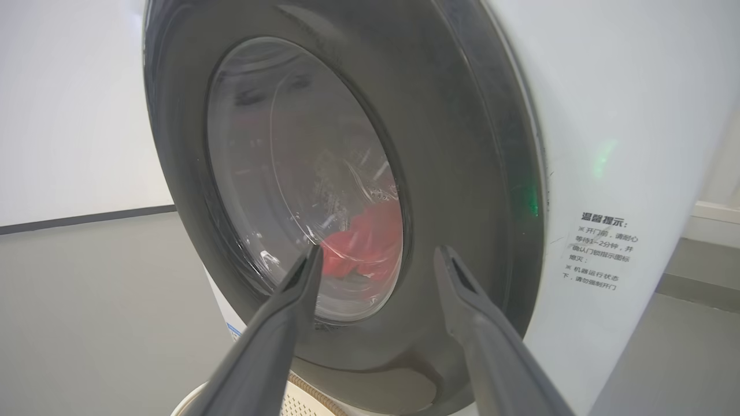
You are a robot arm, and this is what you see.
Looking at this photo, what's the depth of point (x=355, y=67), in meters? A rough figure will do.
Around 0.16 m
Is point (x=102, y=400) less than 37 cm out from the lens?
No
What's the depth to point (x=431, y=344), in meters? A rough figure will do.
Around 0.19 m
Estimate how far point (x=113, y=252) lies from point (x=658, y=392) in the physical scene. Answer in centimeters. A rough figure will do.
Around 167 cm
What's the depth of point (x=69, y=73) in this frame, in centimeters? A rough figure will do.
Around 111 cm
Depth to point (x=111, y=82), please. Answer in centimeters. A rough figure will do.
Around 118 cm
